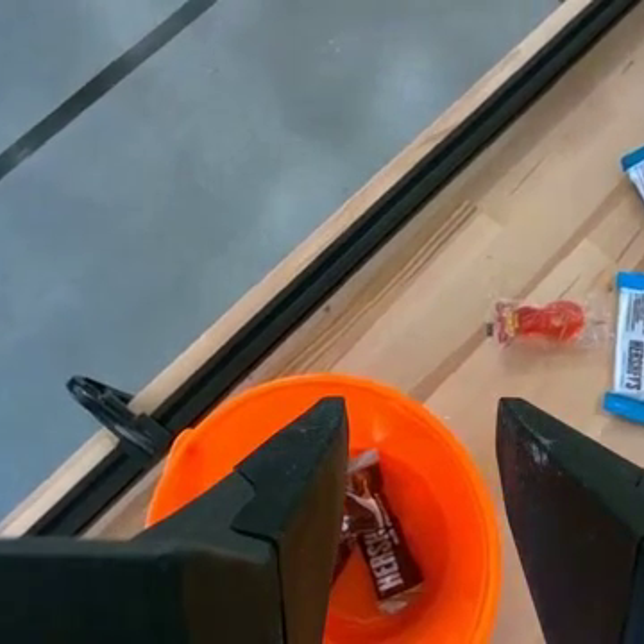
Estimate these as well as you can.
- Does the orange cup located at (x=433, y=482) lie closer than 7 centimetres to the tips of the claw?
- no
